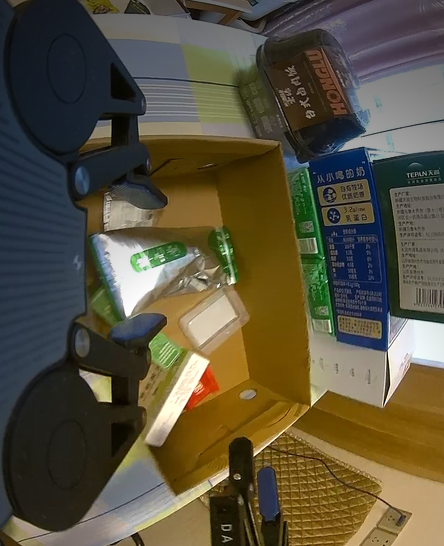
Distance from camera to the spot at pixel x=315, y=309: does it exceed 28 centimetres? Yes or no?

Yes

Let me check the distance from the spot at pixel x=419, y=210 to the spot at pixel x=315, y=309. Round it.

Around 22 centimetres

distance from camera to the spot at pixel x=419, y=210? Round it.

Around 24 centimetres

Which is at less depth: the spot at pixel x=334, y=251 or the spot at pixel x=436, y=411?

The spot at pixel x=334, y=251

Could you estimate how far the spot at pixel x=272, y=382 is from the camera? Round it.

Around 38 centimetres

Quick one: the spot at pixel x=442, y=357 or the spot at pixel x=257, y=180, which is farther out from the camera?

The spot at pixel x=442, y=357

